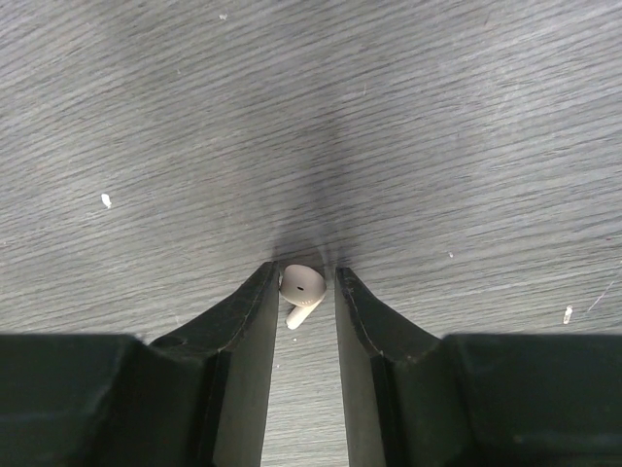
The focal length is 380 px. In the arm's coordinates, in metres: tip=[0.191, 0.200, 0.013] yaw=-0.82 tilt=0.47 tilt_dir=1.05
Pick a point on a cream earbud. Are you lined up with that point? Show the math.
Cream earbud: pixel (303, 286)
Where the gripper would land: (305, 279)
Gap right in the image ≈ -0.001 m
Gap up in the image ≈ -0.002 m
Image right, in the arm's axes = (cos(yaw), sin(yaw)) = (cos(-0.82), sin(-0.82)) = (0.682, -0.731)
Image up, in the arm's axes = (-sin(yaw), cos(yaw)) = (0.731, 0.682)
Move = gap right × image right + gap up × image up = -0.001 × (0.682, -0.731) + (-0.002) × (0.731, 0.682) = (-0.002, -0.001) m
Goal = tip + move = (0.191, 0.200) + (-0.002, -0.001) = (0.189, 0.199) m
Distance to move = √((-0.002)² + (-0.001)²) = 0.002 m
Lined up (within 0.02 m)? 0.002 < 0.02, so yes
